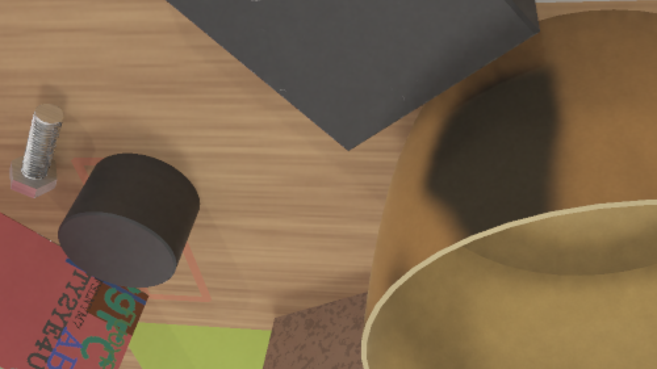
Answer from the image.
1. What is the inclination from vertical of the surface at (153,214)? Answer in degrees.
Roughly 0°.
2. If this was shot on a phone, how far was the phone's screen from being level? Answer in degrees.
Roughly 48°.
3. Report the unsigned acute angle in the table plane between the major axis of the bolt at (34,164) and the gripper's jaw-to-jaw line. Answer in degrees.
Roughly 62°.
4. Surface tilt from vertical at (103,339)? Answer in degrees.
Roughly 0°.
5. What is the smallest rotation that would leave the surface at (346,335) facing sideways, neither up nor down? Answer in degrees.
Roughly 0°.
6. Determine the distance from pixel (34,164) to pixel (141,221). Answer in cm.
Roughly 4 cm.
